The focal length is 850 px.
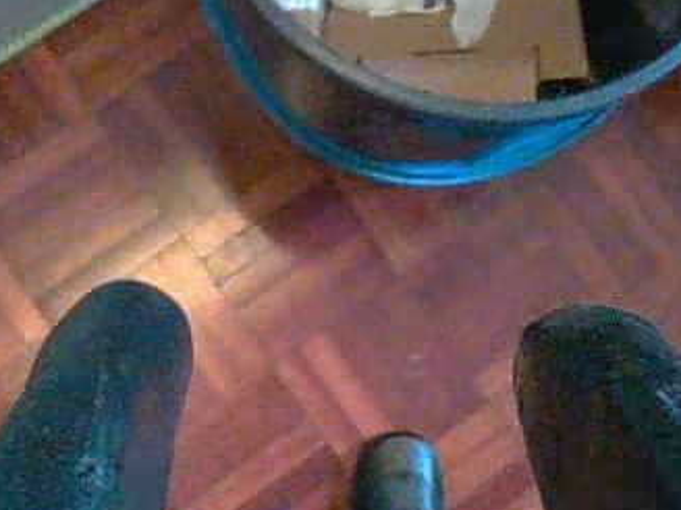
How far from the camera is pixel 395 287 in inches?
25.57

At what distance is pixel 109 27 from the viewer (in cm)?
64.5

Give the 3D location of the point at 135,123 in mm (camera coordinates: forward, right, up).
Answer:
(644, -158, 100)

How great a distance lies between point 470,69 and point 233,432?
12.35 inches

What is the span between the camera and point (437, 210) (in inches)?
25.77

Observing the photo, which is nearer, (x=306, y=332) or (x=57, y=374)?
(x=57, y=374)

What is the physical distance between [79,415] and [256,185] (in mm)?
584

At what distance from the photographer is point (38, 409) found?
0.236 feet

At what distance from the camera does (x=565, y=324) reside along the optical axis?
0.098m

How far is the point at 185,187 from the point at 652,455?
1.954 feet

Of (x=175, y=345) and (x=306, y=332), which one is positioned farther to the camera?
(x=306, y=332)

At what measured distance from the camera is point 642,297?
0.665m

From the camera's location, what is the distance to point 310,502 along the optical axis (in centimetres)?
62.9

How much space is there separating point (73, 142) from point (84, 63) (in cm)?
6.1

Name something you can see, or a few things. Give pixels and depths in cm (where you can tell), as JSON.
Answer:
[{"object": "bin", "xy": [457, 137]}, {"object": "floor", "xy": [40, 274], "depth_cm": 62.9}]

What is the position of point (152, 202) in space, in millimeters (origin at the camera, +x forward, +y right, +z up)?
(642, -145, 39)

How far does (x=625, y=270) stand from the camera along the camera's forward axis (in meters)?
0.666
